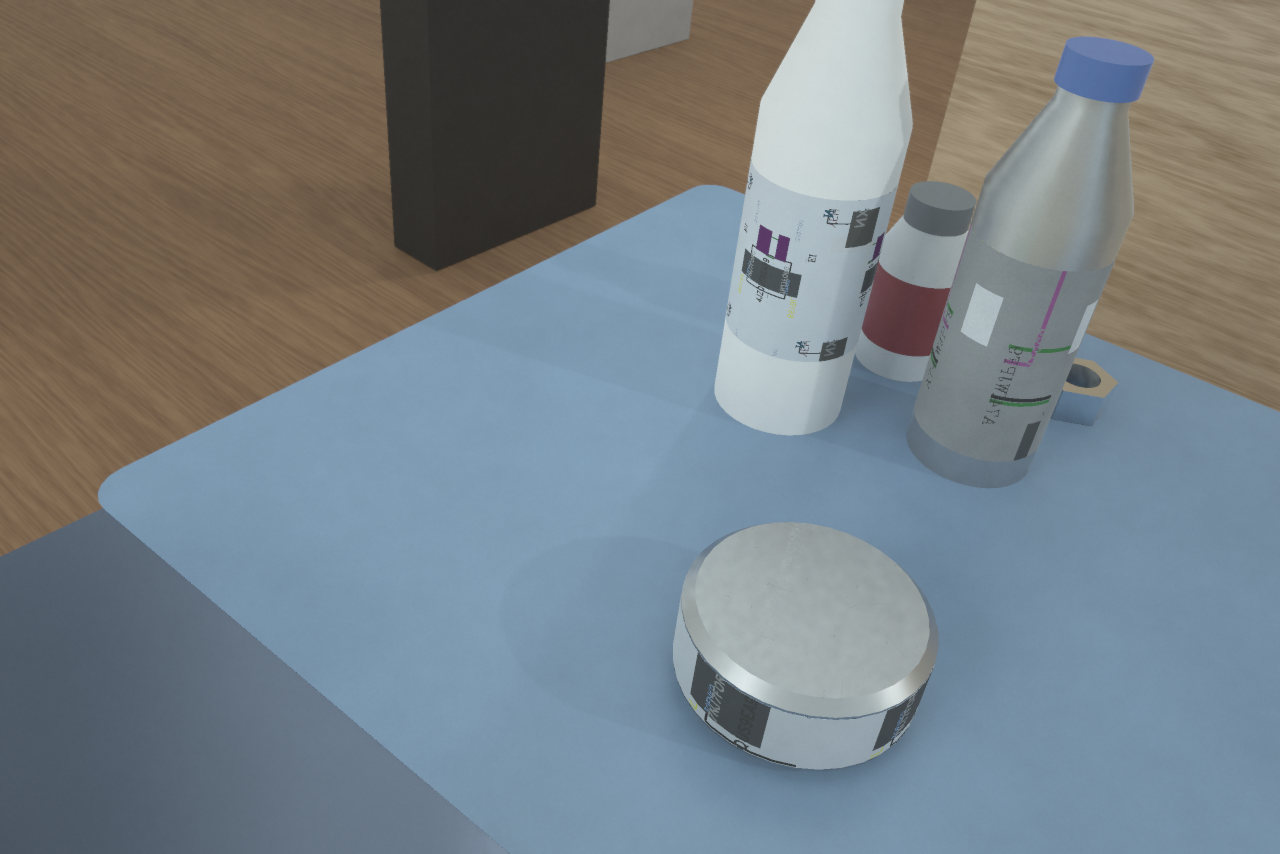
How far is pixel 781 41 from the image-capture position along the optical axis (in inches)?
121.68

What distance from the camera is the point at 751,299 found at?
444 mm

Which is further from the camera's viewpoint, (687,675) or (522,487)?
(522,487)

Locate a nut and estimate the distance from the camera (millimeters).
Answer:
(1084,393), 492 millimeters

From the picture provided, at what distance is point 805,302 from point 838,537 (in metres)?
0.108

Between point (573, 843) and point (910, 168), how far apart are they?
2328 mm

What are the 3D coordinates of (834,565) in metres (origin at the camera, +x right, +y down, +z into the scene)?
(0.066, 0.047, 0.360)

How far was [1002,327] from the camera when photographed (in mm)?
411

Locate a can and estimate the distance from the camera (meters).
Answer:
(803, 645), 0.331 meters

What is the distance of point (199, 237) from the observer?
1.892 meters

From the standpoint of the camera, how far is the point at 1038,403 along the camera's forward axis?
0.431m

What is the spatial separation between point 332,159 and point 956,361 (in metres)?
1.995

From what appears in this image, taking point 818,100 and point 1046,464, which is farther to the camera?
point 1046,464

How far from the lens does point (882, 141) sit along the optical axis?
39.3 centimetres

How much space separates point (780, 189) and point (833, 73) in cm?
4.7

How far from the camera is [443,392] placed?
477mm

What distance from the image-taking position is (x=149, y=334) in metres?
1.642

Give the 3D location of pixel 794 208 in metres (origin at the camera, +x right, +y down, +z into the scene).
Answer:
(0.060, -0.085, 0.410)

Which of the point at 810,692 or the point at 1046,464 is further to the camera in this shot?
the point at 1046,464
